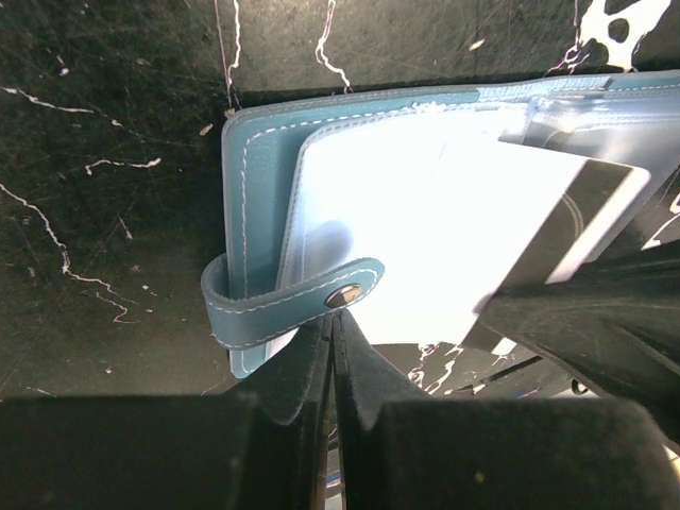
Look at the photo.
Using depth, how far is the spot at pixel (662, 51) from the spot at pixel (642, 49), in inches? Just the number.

0.4

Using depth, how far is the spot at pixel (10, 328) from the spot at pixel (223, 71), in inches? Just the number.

3.1

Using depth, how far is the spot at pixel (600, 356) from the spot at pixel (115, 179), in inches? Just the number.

5.8

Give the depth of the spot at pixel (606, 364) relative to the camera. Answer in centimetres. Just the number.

14.9

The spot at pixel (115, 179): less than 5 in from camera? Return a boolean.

true

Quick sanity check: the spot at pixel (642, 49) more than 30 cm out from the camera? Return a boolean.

false

